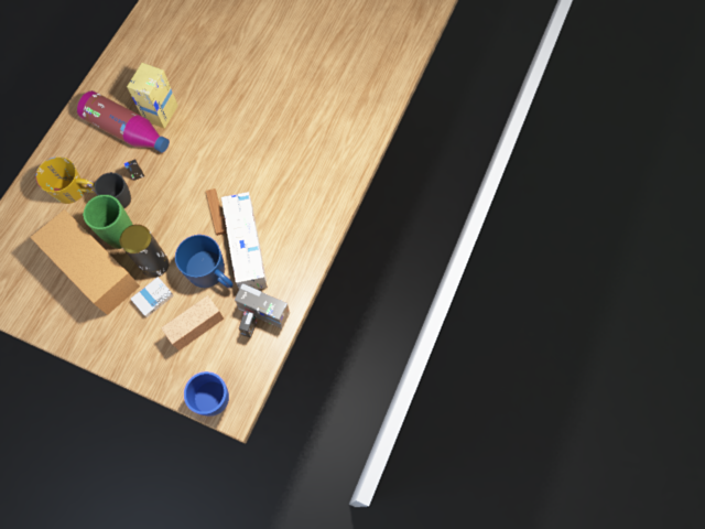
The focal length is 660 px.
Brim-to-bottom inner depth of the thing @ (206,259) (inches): 2.7
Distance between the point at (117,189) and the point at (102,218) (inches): 3.4
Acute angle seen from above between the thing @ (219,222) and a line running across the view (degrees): 74
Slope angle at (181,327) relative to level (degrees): 1
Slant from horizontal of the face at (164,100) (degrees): 90
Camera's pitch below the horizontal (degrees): 70
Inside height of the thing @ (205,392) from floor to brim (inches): 2.2
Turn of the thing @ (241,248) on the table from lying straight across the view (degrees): 78
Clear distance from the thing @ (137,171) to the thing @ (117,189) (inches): 0.7
